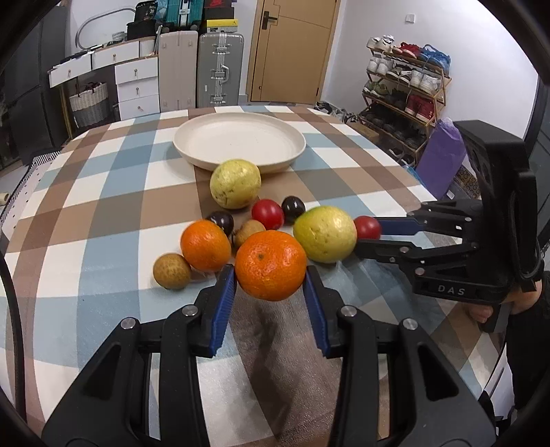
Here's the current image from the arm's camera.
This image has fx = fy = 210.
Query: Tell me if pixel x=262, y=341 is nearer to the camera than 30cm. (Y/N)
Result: Y.
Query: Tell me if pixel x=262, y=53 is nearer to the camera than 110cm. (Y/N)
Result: N.
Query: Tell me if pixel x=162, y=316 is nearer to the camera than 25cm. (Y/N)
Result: Y.
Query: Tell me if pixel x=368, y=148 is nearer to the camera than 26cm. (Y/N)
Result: N.
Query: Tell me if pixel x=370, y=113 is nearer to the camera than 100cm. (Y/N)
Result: N.
